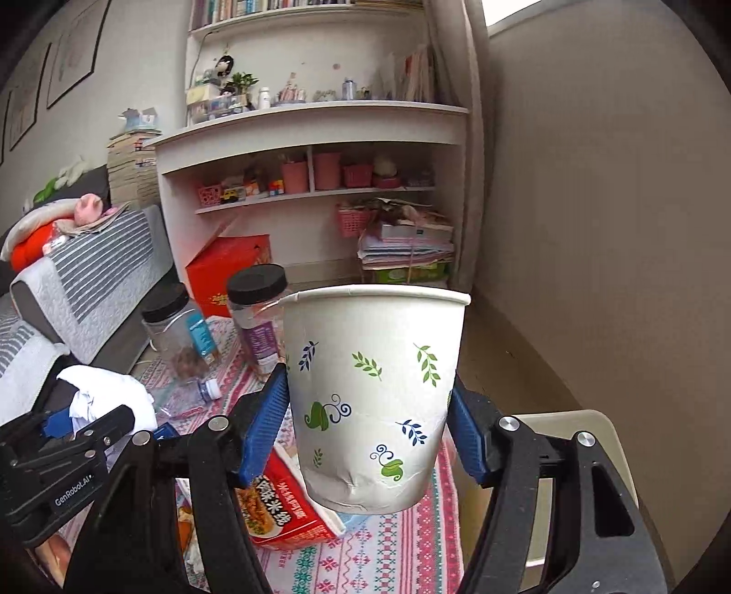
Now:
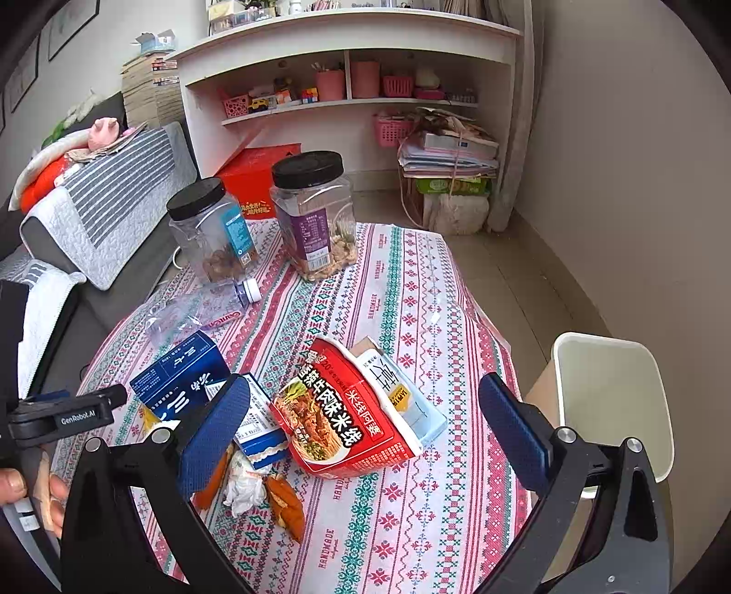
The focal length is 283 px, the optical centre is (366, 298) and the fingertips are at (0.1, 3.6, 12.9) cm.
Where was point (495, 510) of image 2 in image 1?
[425, 581]
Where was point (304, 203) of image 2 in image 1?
[253, 317]
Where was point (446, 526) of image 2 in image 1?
[378, 593]
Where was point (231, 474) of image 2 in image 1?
[193, 539]
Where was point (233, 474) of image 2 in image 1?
[194, 539]
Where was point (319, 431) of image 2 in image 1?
[257, 512]
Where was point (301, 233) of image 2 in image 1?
[251, 343]
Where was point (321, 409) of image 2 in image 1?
[259, 495]
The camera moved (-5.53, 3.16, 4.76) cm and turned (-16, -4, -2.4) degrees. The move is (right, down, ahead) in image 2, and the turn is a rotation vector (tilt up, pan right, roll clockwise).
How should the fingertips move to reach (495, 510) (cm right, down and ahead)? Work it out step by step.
Same point in image 1: (425, 581)
Lens distortion: too large to triangulate
Depth ~ 18.2 cm
Right of the camera ~ 11.7 cm
Down from the camera ~ 19.2 cm
Offset = (right, down, depth) - fingertips = (11.7, 19.2, 18.2) - (0.1, 3.6, 12.9) = (11.6, 15.6, 5.3) cm
Is that point where the fingertips would close? no
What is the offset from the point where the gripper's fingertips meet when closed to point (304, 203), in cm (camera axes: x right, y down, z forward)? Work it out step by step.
Same point in image 1: (253, 317)
Lens distortion: too large to triangulate
Depth ~ 32.2 cm
Right of the camera ~ -7.5 cm
Down from the camera ~ -11.5 cm
Offset = (right, down, depth) - fingertips = (-7.5, -11.5, 32.2) - (0.1, 3.6, 12.9) = (-7.6, -15.1, 19.3) cm
Is that point where the fingertips would close? no
